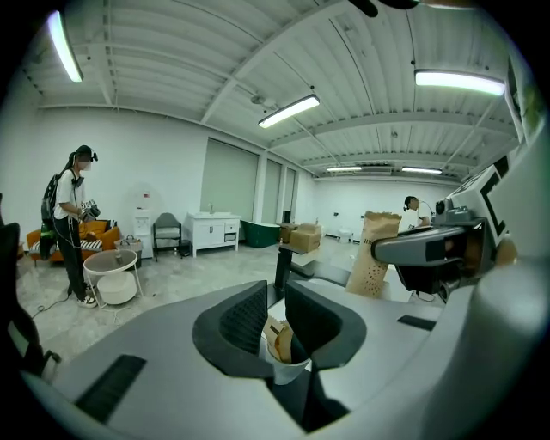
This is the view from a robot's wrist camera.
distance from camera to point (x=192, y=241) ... 233.7 centimeters
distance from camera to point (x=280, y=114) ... 186.5 centimeters
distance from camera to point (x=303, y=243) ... 374.4 centimeters
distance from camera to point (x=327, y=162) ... 434.9 centimeters
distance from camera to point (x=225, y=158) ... 314.4 centimeters
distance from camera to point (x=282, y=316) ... 38.7 centimeters
